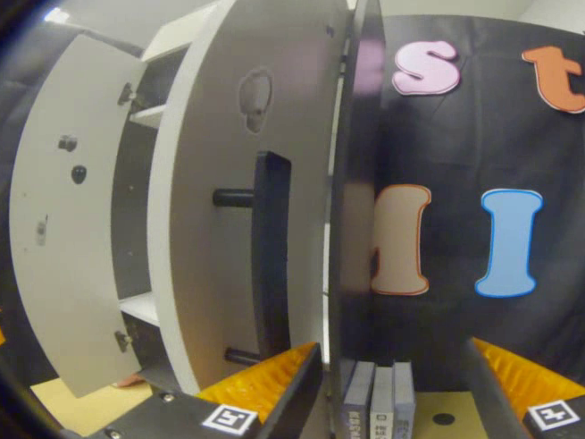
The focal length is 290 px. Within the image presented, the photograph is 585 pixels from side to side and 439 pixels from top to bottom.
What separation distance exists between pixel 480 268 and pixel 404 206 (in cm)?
27.1

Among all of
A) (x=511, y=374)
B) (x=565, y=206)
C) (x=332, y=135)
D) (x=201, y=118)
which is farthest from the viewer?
(x=565, y=206)

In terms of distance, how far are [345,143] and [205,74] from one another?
24.8 cm

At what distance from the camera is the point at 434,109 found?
2.029ft

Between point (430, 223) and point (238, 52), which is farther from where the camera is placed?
point (430, 223)

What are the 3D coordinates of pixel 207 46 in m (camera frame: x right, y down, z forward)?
(-0.053, -0.097, 0.117)

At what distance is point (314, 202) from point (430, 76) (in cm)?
60.5

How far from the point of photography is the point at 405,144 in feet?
2.16

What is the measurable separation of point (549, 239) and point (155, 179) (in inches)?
30.68

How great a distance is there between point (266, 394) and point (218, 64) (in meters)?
0.17

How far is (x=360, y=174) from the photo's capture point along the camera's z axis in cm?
45.0

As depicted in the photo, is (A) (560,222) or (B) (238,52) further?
(A) (560,222)

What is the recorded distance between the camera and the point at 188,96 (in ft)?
0.39

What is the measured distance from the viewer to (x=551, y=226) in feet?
1.59

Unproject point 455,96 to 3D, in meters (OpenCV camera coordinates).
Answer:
(0.394, -0.377, 0.589)

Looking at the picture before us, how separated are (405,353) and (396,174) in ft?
1.89

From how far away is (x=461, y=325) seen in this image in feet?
2.02

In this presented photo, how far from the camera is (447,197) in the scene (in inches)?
24.39

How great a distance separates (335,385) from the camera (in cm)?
35.8

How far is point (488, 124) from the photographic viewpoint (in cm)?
55.5

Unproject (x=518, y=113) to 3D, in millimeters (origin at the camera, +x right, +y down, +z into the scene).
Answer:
(545, -325, 511)

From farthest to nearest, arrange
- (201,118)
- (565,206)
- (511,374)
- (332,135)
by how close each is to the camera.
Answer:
(565,206)
(332,135)
(201,118)
(511,374)

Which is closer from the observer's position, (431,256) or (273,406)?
(273,406)
